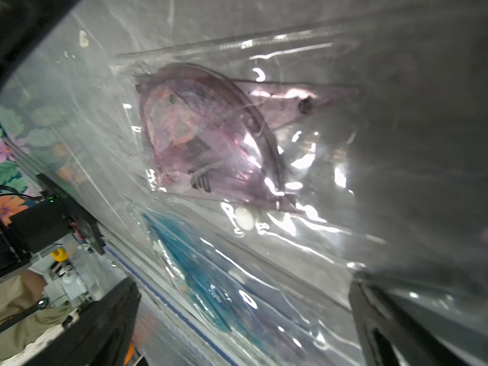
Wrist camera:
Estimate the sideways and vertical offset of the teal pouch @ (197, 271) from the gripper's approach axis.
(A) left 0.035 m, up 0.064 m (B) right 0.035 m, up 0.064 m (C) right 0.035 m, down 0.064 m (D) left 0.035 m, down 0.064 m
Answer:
D
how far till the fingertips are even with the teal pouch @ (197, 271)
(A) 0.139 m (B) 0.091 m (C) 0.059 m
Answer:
C
